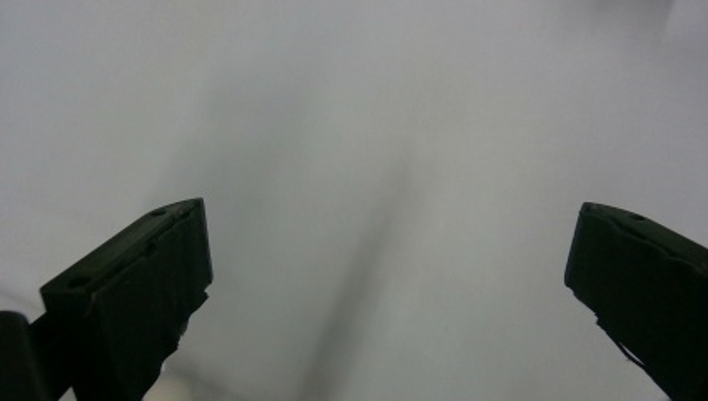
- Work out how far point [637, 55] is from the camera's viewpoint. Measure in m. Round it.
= 0.23
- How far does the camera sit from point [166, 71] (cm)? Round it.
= 22
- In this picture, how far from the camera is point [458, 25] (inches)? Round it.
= 9
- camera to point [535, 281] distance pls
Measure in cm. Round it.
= 20
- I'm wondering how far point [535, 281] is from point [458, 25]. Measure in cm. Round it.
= 16
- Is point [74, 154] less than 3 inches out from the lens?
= No.
